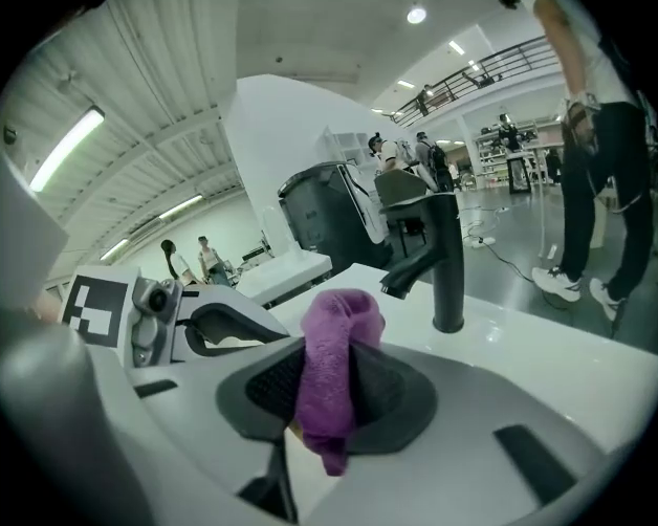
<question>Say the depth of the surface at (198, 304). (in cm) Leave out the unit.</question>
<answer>11</answer>
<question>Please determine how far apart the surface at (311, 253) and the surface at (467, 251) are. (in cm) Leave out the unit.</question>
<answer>128</answer>
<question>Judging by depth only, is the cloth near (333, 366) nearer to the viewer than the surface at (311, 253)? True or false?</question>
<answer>true</answer>
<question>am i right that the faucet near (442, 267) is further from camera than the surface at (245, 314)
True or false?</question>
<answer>true</answer>
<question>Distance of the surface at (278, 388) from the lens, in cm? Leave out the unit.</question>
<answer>7</answer>
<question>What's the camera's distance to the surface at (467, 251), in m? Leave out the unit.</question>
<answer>1.07</answer>
